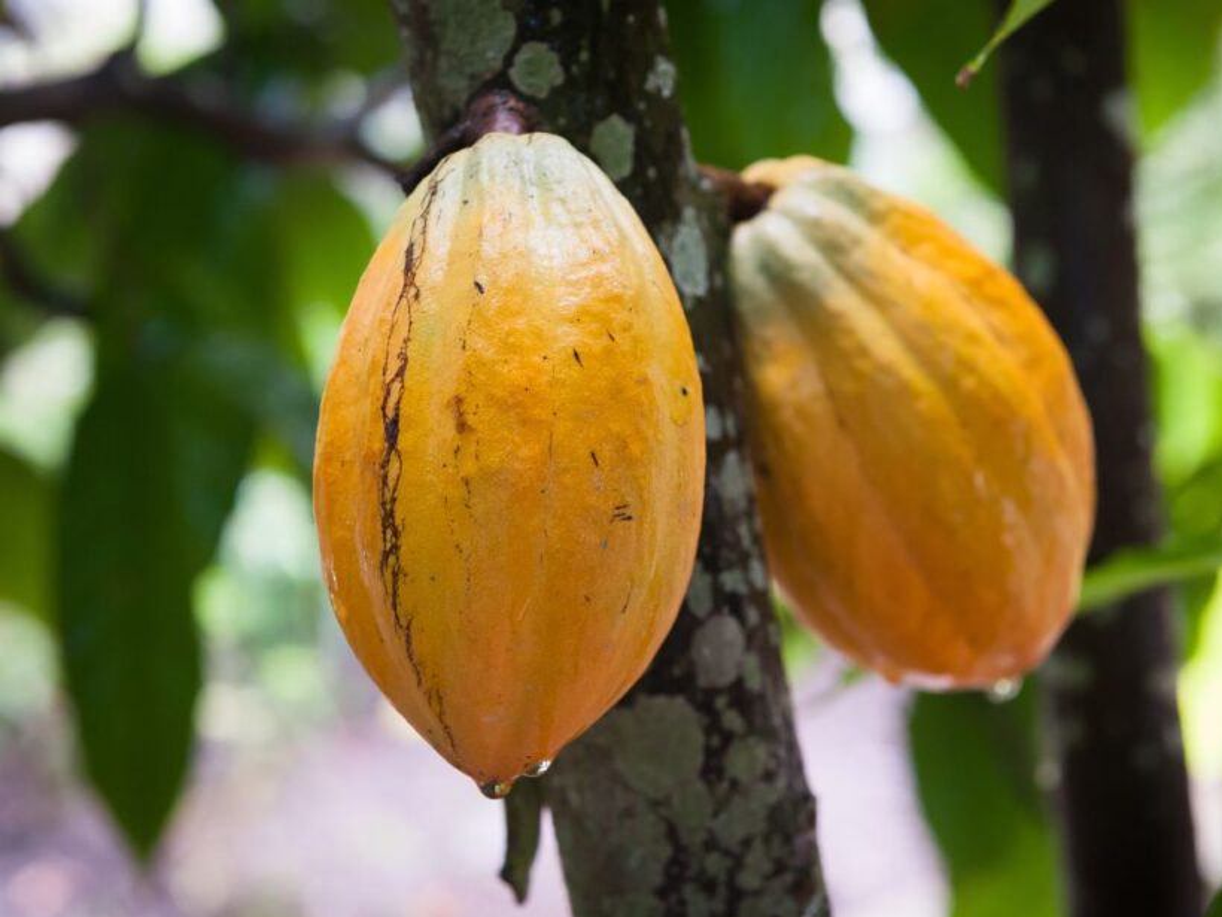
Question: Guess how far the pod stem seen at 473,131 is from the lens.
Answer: 54.4 centimetres.

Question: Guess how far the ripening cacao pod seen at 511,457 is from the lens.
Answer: 49.8 centimetres.

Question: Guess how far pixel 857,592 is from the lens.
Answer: 61.5 centimetres.

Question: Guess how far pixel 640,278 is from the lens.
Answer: 51.8 centimetres.

